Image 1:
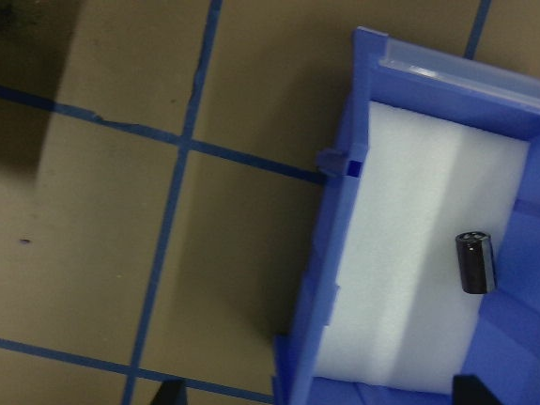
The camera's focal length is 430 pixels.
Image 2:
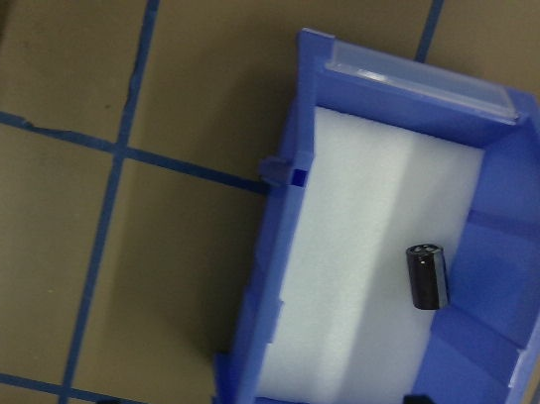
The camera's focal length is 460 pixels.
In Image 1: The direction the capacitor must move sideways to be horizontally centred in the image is left.
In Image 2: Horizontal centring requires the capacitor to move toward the left.
